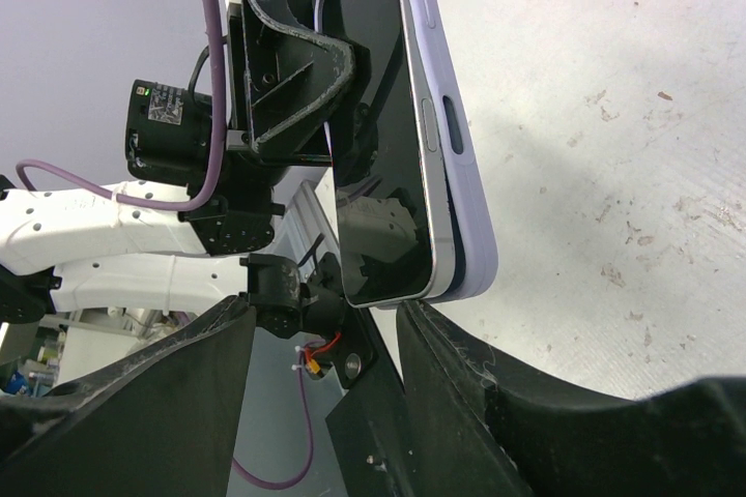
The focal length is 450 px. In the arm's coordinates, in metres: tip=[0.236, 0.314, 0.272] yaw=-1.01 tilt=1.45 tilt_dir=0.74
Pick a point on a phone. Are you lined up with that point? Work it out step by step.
Phone: at (389, 163)
Where the gripper would land, going straight down: (671, 386)
Offset right in the picture ≈ 0.027 m, ignoring height (the point only appears left of the landing spot because of the viewpoint)
Offset up in the picture ≈ 0.045 m
Picture right, in the arm's axes = (cos(yaw), sin(yaw)) = (cos(-1.01), sin(-1.01)) = (0.532, -0.847)
Picture up, in the arm's axes = (-sin(yaw), cos(yaw)) = (0.847, 0.532)
Move = offset right × picture right + offset up × picture up = 0.027 × (0.532, -0.847) + 0.045 × (0.847, 0.532) = (0.052, 0.001) m
Goal = tip + move = (0.236, 0.314) + (0.052, 0.001) = (0.288, 0.315) m
Distance to move = √(0.052² + 0.001²) = 0.052 m
Lined up (within 0.02 m)? 0.052 ≥ 0.02, so no
